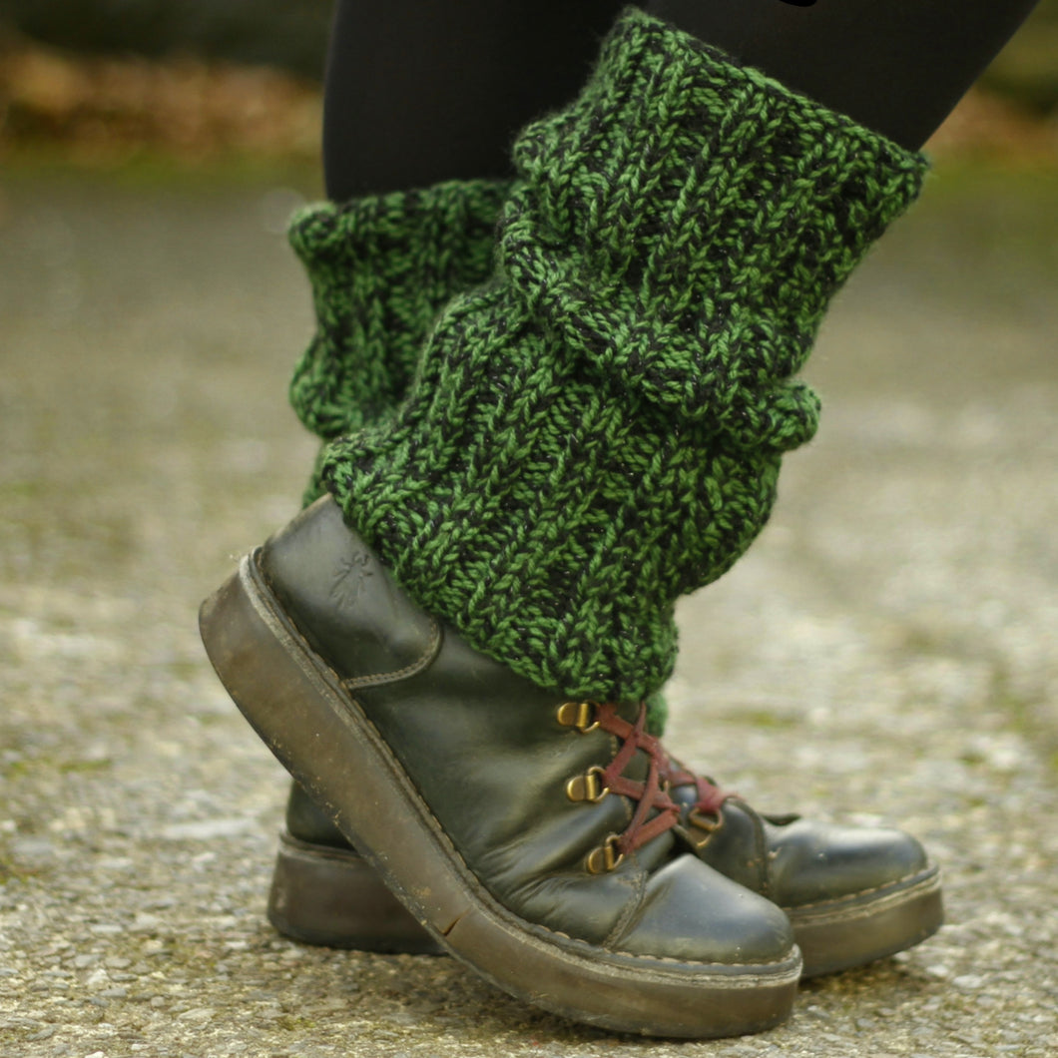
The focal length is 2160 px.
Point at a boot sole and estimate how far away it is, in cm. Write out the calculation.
Pixel: (384, 923)
Edge pixels: (273, 897), (939, 923)
Span in pixels = √((939 − 273)² + (923 − 897)²) = 667 px
Real span ≈ 28.0 cm
Depth = focal length × real span ÷ span in pixels = 2160 × 28.0 ÷ 667 = 90.7 cm
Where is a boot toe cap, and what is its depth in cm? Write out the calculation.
Pixel: (707, 919)
Edge pixels: (639, 906), (792, 936)
Span in pixels = √((792 − 639)² + (936 − 906)²) = 156 px
Real span ≈ 6.1 cm
Depth = focal length × real span ÷ span in pixels = 2160 × 6.1 ÷ 156 = 84.5 cm
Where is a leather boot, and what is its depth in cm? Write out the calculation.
Pixel: (728, 832)
Edge pixels: (273, 880), (939, 880)
Span in pixels = 939 − 273 = 666 px
Real span ≈ 28.0 cm
Depth = focal length × real span ÷ span in pixels = 2160 × 28.0 ÷ 666 = 90.8 cm
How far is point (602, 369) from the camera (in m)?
0.813
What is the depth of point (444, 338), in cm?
85.6
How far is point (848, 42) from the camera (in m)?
0.794
